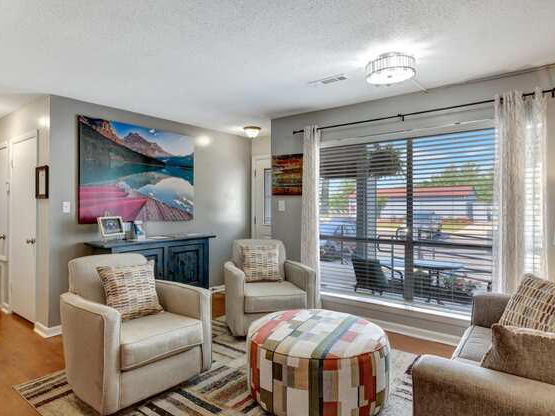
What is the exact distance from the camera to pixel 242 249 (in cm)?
382

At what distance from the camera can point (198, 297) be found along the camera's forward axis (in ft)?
8.22

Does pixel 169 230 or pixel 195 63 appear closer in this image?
pixel 195 63

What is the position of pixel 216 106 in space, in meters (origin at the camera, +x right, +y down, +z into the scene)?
(-0.68, -1.13, 3.96)

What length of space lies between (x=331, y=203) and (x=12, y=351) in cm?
340

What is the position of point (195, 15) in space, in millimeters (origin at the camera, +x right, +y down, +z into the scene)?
(-477, -1118, 2062)

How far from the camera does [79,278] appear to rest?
2429 millimetres

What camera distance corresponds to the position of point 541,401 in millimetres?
1117

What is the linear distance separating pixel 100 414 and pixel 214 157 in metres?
3.71

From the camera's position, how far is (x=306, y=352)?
2004 millimetres

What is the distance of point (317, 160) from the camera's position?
4.11 metres

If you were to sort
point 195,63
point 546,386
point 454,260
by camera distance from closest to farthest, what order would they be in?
point 546,386 → point 195,63 → point 454,260

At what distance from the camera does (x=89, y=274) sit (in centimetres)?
248

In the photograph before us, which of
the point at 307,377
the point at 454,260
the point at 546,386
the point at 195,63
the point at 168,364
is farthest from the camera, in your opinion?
the point at 454,260

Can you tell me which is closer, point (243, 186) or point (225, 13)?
point (225, 13)

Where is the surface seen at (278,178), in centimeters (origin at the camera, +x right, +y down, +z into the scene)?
(1, -37, 449)

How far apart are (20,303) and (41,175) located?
4.99 feet

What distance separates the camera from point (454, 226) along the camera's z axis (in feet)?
11.1

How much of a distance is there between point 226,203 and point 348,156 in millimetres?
2139

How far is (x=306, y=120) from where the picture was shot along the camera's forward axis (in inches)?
169

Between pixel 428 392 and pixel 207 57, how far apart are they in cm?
247

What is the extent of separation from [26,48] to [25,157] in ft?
5.82

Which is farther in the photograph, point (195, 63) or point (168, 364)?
point (195, 63)
